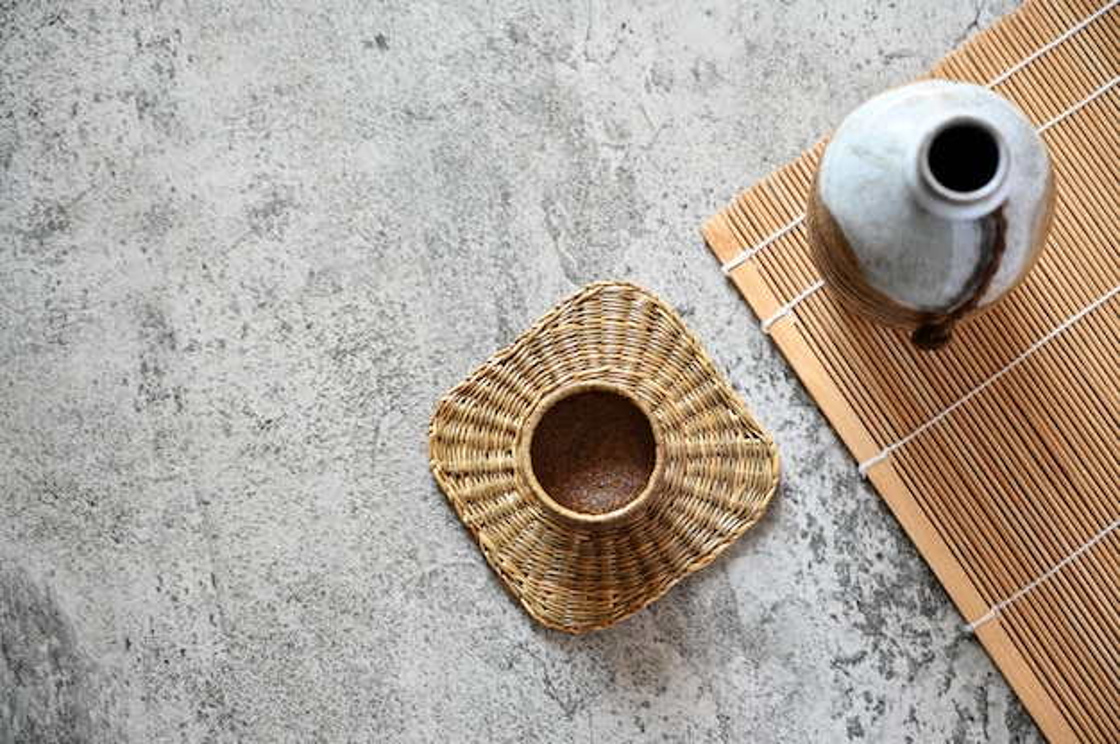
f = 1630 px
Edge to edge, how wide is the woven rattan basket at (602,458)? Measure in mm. Around 110 millimeters
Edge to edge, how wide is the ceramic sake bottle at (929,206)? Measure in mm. Around 76 millimeters
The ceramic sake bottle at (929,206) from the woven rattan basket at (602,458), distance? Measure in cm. Around 17 centimeters
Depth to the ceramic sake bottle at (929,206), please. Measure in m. Around 0.47 meters
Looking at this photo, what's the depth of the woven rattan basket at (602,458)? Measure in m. Around 0.59 meters
